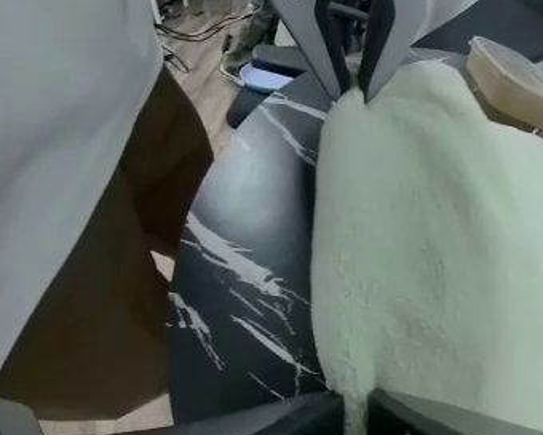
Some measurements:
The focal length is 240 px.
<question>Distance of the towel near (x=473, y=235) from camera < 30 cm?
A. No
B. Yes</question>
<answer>B. Yes</answer>
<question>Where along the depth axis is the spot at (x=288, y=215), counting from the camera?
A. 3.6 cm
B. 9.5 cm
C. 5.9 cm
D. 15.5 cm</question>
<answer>D. 15.5 cm</answer>
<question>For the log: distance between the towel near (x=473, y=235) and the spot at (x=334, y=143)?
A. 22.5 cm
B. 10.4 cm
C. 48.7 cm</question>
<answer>B. 10.4 cm</answer>
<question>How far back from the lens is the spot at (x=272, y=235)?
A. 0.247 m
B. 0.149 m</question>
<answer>B. 0.149 m</answer>
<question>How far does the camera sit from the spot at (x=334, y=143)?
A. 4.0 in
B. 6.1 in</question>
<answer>B. 6.1 in</answer>
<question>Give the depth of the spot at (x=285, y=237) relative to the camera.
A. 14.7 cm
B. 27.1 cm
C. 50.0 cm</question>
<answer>A. 14.7 cm</answer>
